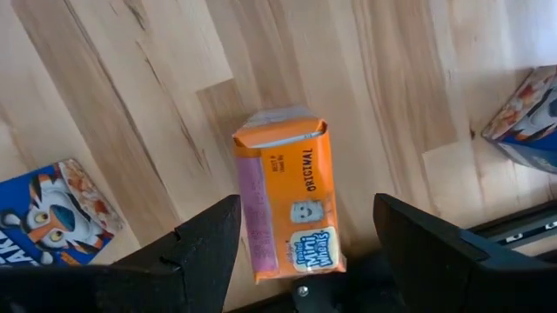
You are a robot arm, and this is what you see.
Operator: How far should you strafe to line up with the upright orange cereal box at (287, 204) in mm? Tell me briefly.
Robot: 9 millimetres to the left, roughly.
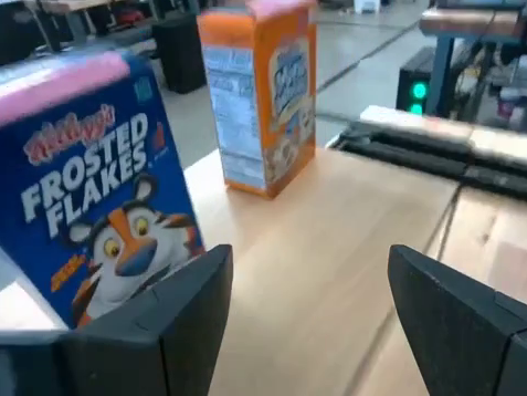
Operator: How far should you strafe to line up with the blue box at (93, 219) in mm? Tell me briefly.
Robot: 81 millimetres to the left, roughly.
